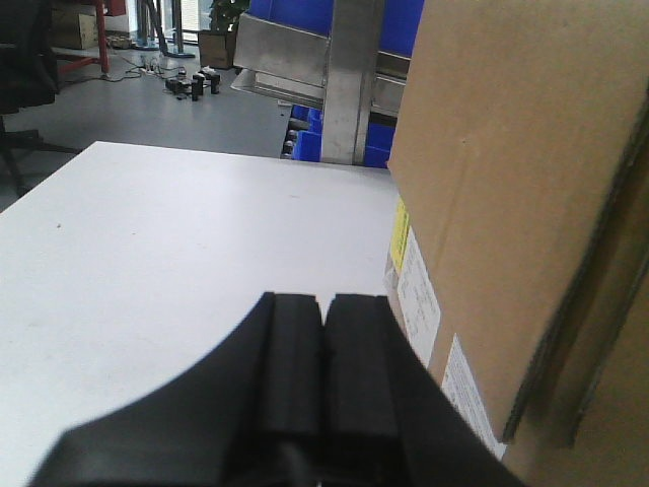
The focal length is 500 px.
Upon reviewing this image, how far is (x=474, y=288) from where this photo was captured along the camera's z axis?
157 millimetres

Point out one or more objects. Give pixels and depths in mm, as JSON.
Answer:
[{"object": "white table", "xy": [184, 264], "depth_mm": 457}]

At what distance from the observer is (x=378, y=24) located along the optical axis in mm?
666

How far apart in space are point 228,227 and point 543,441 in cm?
42.4

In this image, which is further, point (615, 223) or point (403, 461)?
point (615, 223)

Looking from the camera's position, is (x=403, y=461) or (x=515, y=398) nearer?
(x=403, y=461)

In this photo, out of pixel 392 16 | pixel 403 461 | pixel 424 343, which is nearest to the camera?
pixel 403 461

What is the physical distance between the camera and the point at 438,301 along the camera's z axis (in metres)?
0.214

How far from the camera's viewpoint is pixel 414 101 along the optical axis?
0.252 m

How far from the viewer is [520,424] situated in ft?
0.468

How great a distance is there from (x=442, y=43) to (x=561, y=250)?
0.128 metres

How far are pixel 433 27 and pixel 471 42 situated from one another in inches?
2.34

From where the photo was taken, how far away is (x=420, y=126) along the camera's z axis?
23.5 cm

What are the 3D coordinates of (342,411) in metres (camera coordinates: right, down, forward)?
(0.004, 0.028, 0.074)

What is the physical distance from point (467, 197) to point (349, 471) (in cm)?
11.3

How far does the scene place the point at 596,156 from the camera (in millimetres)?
105

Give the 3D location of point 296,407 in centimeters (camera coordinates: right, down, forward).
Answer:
(-0.2, 2.8, 7.6)

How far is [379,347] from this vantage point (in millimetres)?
90
